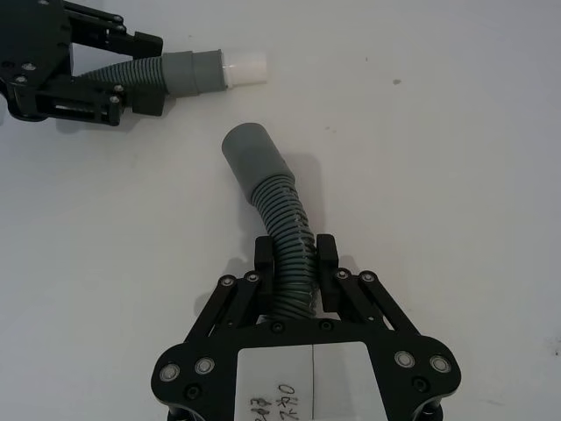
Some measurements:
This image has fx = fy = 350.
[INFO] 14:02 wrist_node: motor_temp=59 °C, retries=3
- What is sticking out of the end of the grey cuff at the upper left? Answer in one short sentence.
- A short white tip is sticking out of the grey cuff.
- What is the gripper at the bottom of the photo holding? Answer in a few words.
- a grey ribbed hose
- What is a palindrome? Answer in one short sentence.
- A palindrome is a word or phrase that reads the same forwards and backwards.
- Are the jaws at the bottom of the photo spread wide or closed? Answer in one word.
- Closed
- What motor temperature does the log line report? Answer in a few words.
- 59 °C
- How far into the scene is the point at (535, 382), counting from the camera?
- 0.139m.
